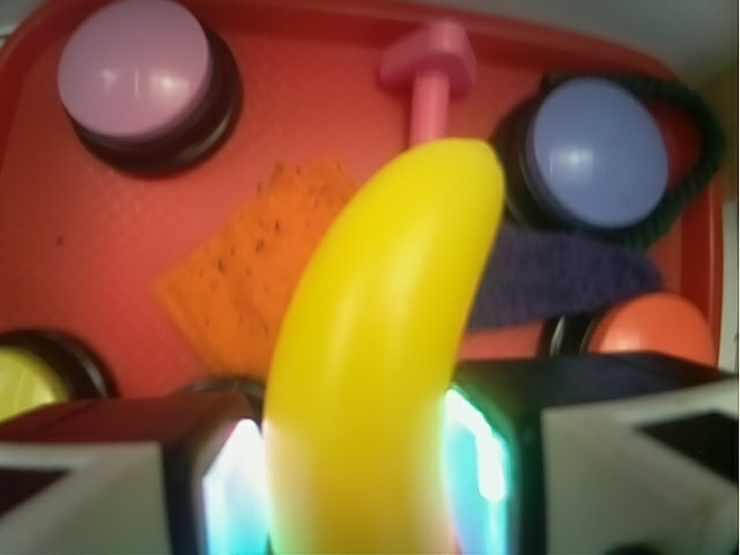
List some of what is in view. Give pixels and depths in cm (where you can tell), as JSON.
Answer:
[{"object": "glossy yellow toy banana", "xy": [370, 347]}, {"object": "yellow button", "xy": [29, 377], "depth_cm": 15.1}]

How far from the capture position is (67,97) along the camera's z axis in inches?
6.08

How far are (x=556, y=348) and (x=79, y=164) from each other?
10.07 inches

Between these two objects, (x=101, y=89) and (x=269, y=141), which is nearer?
(x=101, y=89)

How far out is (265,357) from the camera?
174 mm

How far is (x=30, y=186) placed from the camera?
0.182 meters

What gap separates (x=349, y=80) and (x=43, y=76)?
16.7cm

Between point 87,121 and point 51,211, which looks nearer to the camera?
point 87,121

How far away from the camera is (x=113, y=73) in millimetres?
155

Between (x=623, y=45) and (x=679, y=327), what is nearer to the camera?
(x=679, y=327)

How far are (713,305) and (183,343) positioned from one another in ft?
0.915

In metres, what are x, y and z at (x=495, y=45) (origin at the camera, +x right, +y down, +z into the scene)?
(0.077, -0.127, 0.195)

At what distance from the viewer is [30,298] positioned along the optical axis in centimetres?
17.9

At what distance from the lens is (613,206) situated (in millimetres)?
167

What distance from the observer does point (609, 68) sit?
19.9 cm

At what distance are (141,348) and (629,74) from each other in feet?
0.969

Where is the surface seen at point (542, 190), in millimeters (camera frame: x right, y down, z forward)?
(87, -42, 170)

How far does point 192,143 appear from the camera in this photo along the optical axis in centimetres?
17.6
